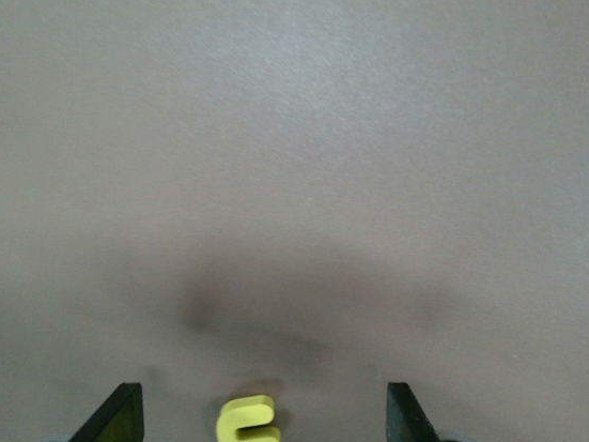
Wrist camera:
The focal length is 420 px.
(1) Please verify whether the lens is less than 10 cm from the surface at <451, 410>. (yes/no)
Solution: no
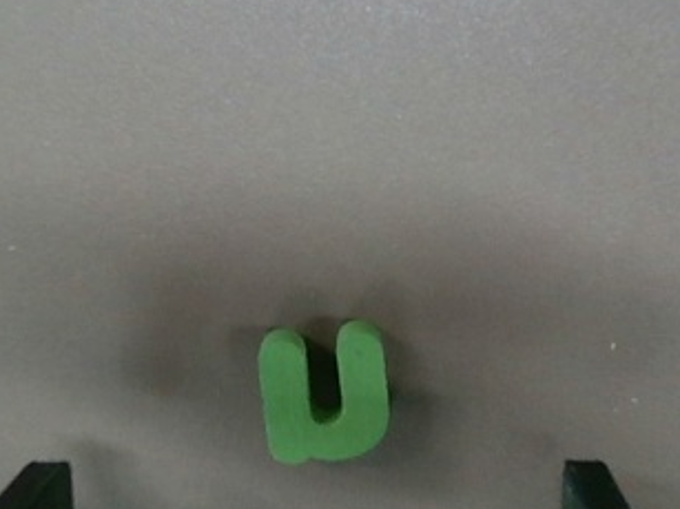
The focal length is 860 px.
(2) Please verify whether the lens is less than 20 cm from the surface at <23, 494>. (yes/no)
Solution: yes
